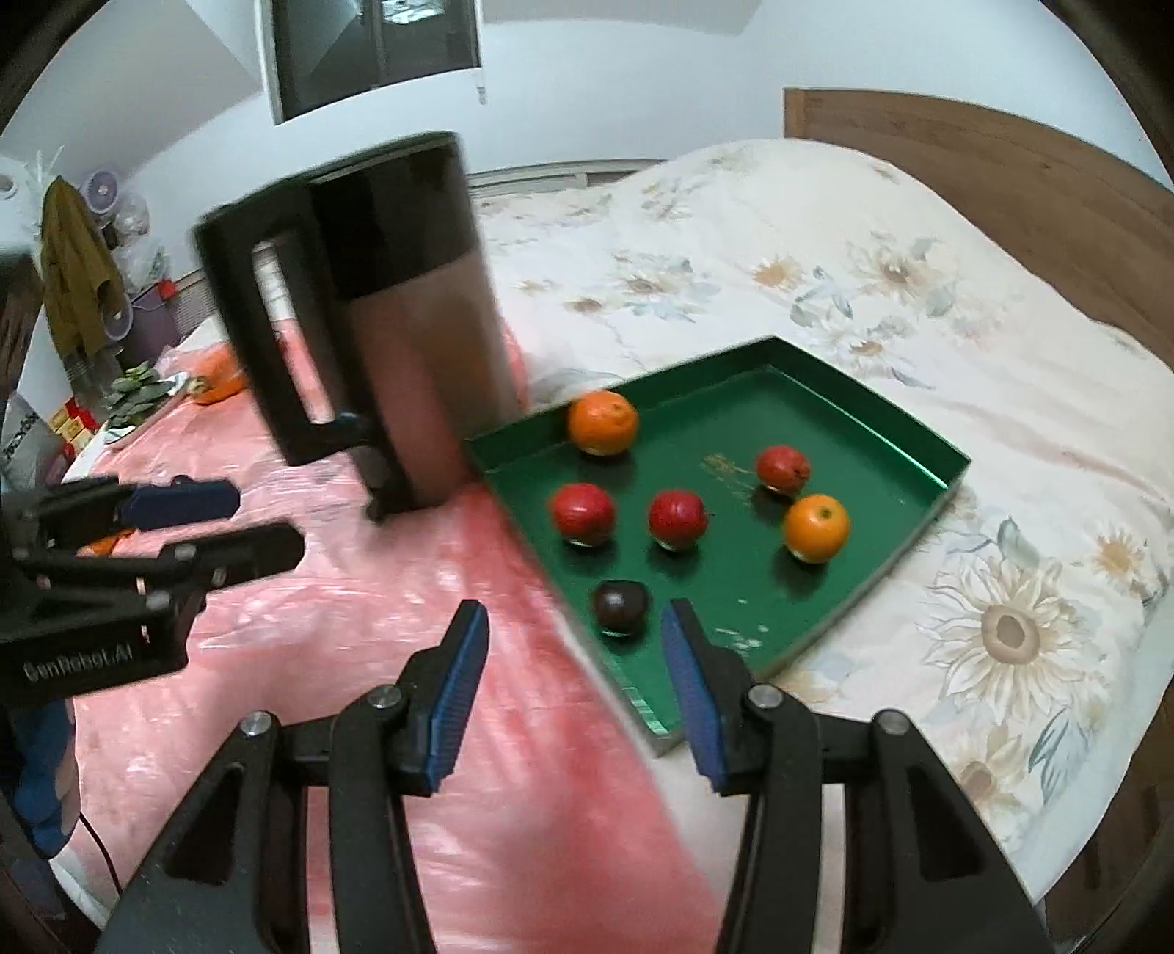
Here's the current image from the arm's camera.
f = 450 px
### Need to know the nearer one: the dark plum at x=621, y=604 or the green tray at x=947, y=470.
dark plum

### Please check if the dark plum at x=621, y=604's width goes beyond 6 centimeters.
no

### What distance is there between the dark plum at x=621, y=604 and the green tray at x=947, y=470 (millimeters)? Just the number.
276

